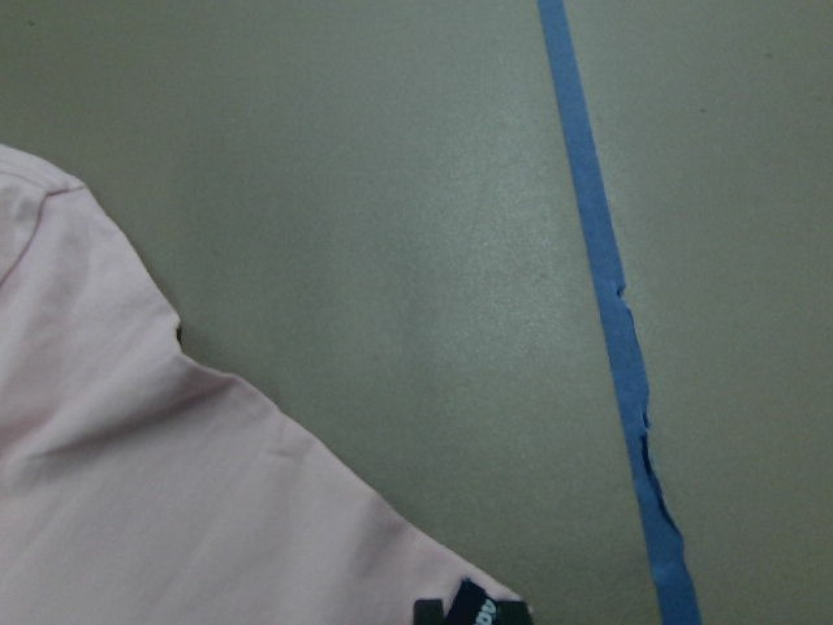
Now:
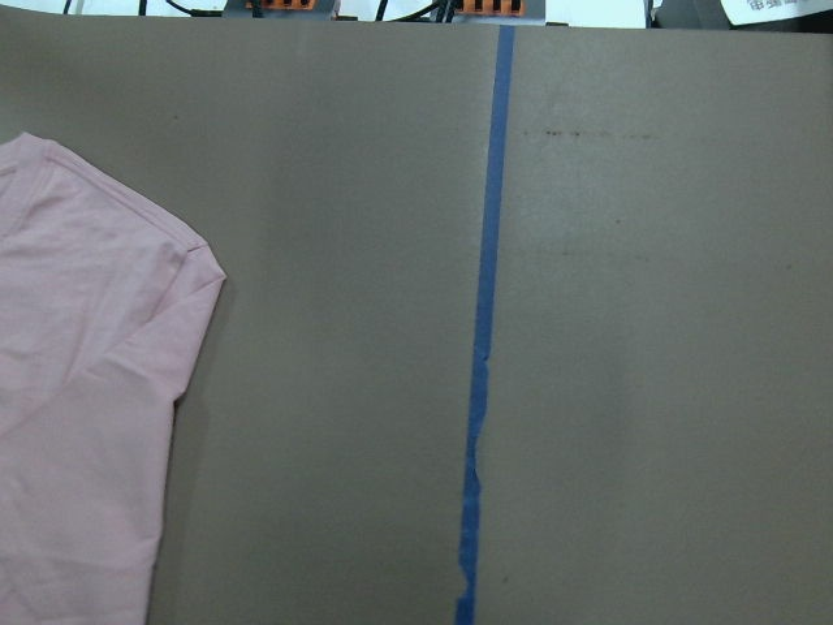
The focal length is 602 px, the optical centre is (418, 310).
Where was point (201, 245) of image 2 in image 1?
[73, 187]
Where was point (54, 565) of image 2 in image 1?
out of view
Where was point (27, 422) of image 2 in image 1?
out of view
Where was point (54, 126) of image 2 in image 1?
out of view
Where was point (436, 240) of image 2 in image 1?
[478, 121]
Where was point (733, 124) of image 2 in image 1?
out of view
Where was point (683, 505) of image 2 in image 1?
out of view
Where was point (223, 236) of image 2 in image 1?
[112, 170]
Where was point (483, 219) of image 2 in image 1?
[548, 82]
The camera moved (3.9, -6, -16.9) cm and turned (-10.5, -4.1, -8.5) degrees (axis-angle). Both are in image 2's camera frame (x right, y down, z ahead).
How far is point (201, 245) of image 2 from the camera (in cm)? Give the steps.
In image 1: (73, 187)
Lens distortion: small
Without the rotation = (73, 187) rotated by (10.5, 4.1, 8.5) degrees = (139, 24)
Shift in y = 24 - 245 = -221 px
Pixels from centre = 24 - 310 = -286 px
Depth = (focal length * move down - pixels from centre * move ahead) / shift = (602 * (-6) - (-286) * (-16.9)) / (-221) = (-3612 - 4833.4) / (-221) = -8445.4 / (-221) = 38.2 cm
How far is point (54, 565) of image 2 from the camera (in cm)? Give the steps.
In image 1: out of view, so can't triangulate
Depth by eye: about 34.4 cm
